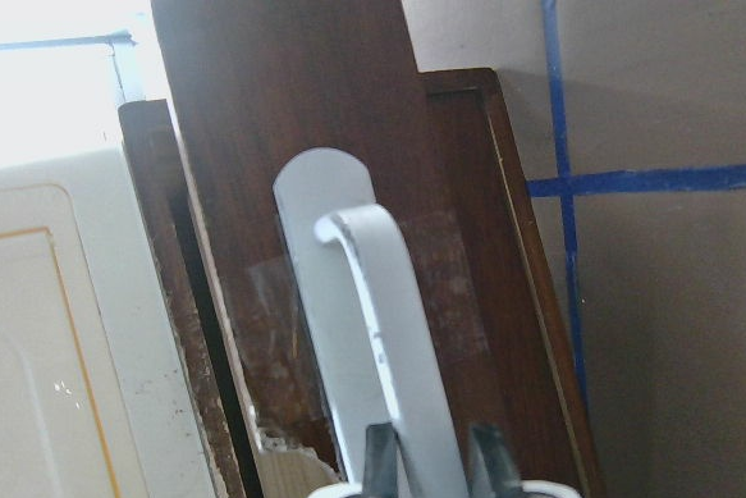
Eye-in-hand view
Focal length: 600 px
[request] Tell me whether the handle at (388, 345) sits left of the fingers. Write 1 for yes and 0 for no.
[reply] 1
